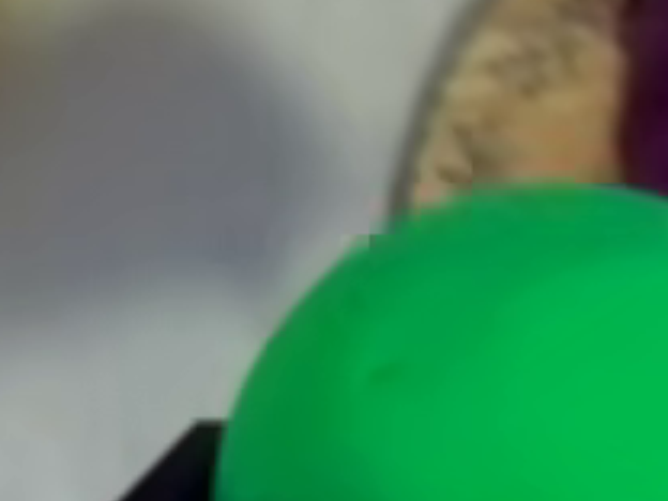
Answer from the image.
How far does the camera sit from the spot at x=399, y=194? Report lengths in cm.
36.4 cm.
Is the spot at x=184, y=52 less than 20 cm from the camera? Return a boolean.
False
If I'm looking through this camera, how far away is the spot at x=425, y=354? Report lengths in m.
0.108 m.
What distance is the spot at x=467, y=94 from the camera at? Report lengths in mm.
349 mm.
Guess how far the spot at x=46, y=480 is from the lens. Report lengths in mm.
377 mm.
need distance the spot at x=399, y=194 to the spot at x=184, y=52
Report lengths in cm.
7.6 cm.
